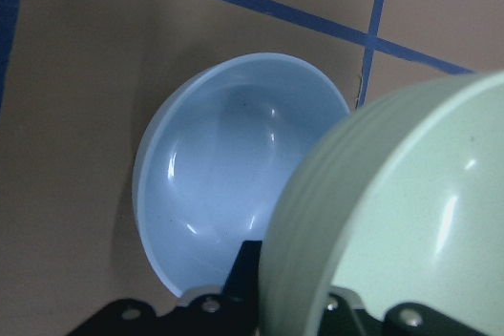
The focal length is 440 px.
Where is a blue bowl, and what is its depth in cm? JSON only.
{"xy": [230, 163], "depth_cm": 27.0}
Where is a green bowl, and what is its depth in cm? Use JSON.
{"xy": [421, 213], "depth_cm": 16.2}
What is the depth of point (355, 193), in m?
0.098
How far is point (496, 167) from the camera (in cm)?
15.7
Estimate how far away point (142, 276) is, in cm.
25.9
